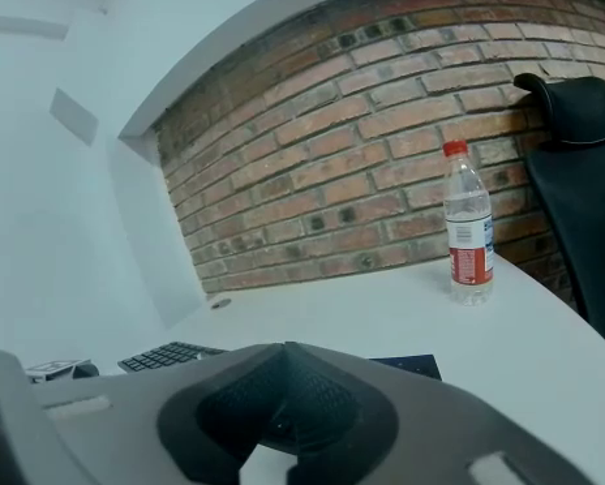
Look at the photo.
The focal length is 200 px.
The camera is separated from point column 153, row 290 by 22.7 in.
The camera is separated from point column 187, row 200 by 26.1 in.
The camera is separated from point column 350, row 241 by 20.0 in.
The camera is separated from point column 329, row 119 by 17.8 in.
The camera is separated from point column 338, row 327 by 12.7 in.
